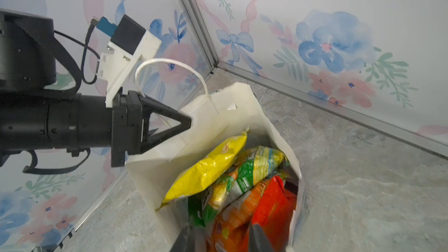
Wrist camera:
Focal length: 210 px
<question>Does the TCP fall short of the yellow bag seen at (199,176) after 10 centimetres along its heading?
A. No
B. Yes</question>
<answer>B.</answer>
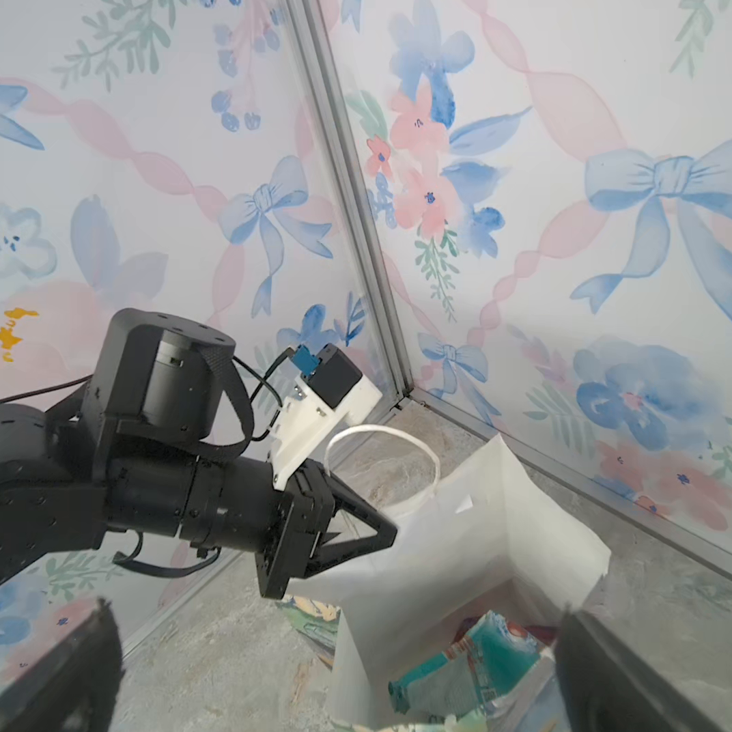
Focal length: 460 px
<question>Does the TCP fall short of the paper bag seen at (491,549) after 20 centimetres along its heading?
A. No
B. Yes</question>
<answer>B.</answer>
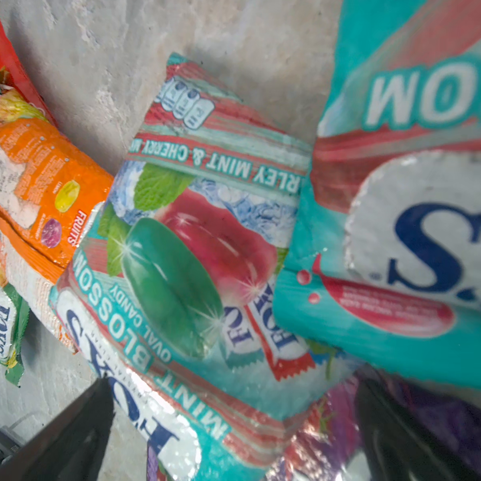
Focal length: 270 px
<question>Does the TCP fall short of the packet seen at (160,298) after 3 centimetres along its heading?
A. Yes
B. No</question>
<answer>B.</answer>
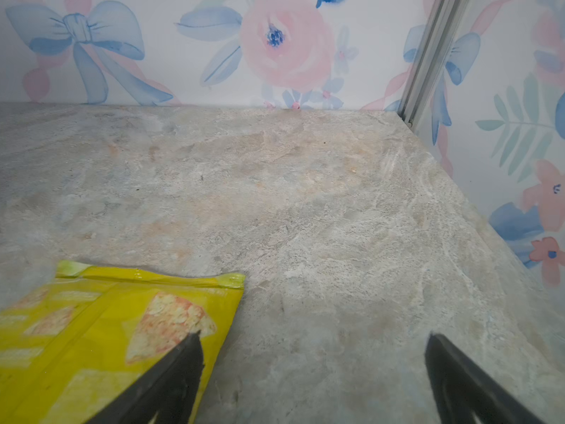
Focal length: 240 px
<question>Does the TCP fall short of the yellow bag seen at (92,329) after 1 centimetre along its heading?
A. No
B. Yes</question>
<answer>B.</answer>
